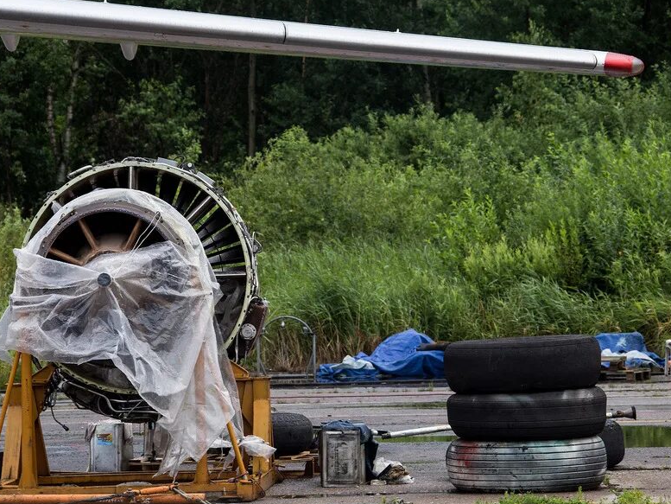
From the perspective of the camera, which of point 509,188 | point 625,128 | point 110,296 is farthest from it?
point 625,128

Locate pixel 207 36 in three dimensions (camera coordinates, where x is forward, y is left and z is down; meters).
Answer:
(17.99, 0.98, -1.65)

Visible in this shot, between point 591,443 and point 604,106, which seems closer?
point 591,443

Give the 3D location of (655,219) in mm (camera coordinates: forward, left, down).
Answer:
(51672, -7074, -725)

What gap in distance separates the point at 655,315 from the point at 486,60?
26884 millimetres

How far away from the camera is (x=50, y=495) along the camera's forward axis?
1650 cm

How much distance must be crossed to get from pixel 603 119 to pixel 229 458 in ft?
199

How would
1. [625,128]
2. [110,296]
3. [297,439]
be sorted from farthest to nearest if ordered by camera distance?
[625,128] > [297,439] > [110,296]

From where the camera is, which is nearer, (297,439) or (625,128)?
(297,439)

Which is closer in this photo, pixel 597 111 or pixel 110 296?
pixel 110 296

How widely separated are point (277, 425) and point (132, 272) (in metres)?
4.83

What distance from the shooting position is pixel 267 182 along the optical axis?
64.8 m

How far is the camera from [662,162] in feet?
177

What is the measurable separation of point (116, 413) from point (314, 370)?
23.3 meters

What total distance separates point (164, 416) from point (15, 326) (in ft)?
4.10

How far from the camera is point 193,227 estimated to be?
63.3 ft

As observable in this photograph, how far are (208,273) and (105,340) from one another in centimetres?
120

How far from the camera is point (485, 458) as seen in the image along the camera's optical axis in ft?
56.1

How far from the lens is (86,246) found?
59.6 feet

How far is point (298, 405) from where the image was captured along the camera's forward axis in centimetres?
3295

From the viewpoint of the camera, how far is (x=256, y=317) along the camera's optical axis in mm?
19372

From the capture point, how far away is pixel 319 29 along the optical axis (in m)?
18.5

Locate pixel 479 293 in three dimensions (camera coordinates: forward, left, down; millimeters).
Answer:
(48580, -2990, 859)
